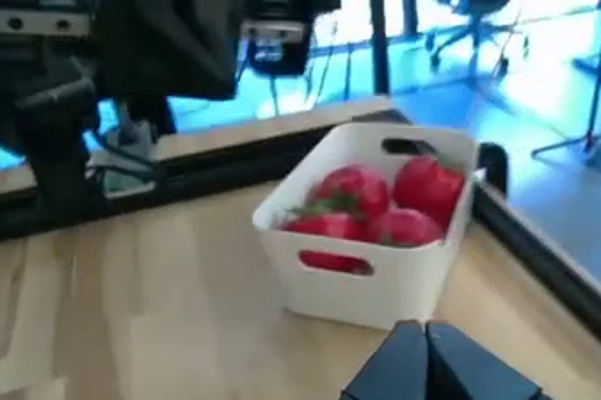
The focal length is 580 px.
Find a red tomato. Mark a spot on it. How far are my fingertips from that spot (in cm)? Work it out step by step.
Where the fingertips would meet: pixel (433, 344), depth ≈ 10.9 cm
Red tomato: pixel (427, 184), depth ≈ 49.2 cm
Forward = object depth − fingertip depth = 49.2 − 10.9 = 38.3 cm
Right of the fingertips ≈ 3.3 cm
Down from the fingertips ≈ -7.1 cm
Total distance = √(forward² + right² + down²) = √(38.3² + 3.3² + (-7.1)²) = 39.1 cm
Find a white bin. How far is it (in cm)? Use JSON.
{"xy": [384, 297], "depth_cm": 41.8}
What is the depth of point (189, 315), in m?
0.459
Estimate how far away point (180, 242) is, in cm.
54.7
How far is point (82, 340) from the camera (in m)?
0.442
